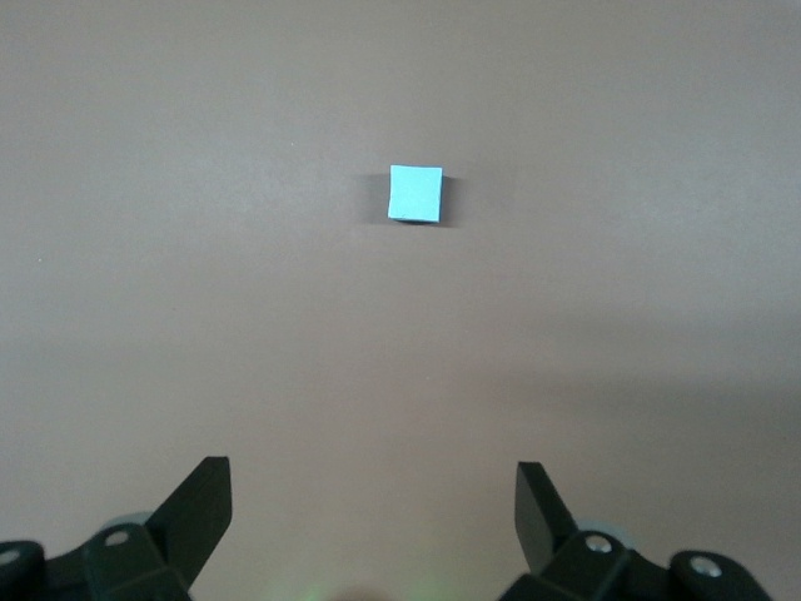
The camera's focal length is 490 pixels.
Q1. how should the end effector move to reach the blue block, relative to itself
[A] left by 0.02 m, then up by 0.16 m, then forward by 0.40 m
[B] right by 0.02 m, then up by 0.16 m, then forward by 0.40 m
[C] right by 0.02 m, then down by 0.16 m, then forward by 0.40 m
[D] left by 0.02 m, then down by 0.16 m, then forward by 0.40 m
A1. B

